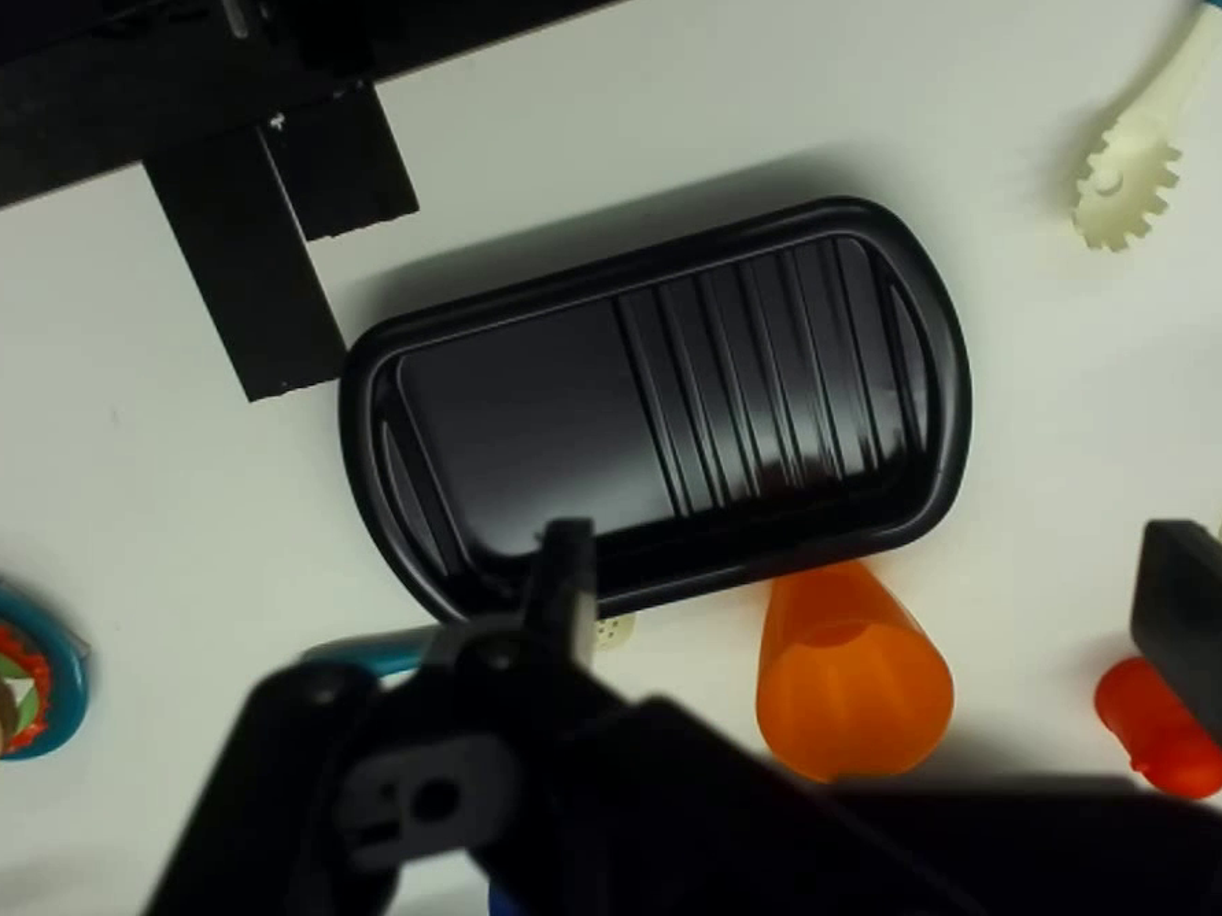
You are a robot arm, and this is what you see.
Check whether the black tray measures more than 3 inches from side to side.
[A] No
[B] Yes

[B]

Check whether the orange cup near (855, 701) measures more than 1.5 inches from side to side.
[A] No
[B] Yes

[B]

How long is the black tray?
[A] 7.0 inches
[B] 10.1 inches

[B]

